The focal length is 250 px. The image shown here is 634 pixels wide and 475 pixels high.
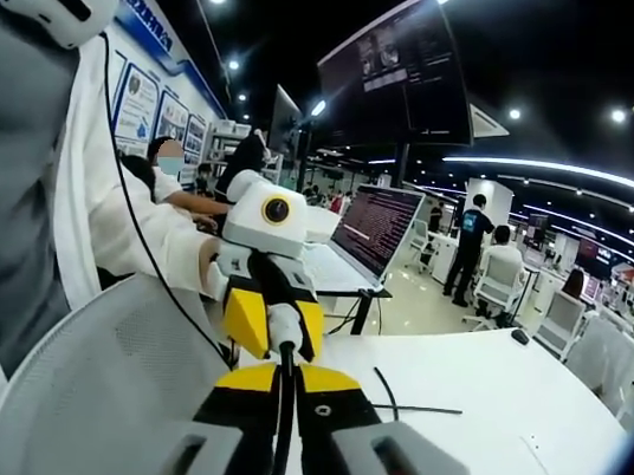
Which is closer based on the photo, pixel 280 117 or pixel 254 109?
pixel 280 117

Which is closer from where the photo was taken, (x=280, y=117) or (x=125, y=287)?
(x=125, y=287)

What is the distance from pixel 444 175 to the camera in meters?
5.13

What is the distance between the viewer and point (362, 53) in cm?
55.0

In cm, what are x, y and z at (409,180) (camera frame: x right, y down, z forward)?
(215.0, -133.6, 537.9)

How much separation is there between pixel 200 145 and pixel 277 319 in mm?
3818

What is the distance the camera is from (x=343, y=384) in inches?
3.39

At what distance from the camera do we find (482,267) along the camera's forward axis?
227.1cm

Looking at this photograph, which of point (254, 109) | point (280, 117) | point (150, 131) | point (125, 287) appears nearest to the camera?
point (125, 287)

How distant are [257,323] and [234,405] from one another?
78 mm

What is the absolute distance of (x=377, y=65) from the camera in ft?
1.70

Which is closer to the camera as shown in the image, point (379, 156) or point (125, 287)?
point (125, 287)

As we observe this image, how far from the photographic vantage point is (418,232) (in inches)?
165.46

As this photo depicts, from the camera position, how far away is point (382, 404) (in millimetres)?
380

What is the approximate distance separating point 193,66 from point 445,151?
15.325ft

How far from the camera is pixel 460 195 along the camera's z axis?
16.868ft

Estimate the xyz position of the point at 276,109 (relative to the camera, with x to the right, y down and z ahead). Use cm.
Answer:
(-19.7, -67.3, 116.6)

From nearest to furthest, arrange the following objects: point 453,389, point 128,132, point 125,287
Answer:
point 125,287, point 453,389, point 128,132

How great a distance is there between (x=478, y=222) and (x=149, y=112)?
12.938 ft

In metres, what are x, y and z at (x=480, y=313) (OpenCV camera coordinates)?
(2.094, 0.903, 2.543)

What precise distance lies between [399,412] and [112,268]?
1.711 ft

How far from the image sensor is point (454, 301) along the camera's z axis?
3.01 m

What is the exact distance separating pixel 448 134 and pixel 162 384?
2.001 ft
